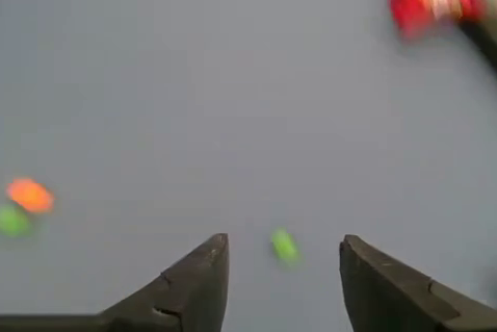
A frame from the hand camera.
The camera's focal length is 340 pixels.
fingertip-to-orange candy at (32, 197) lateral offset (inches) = 6 left
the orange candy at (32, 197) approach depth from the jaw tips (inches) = 3
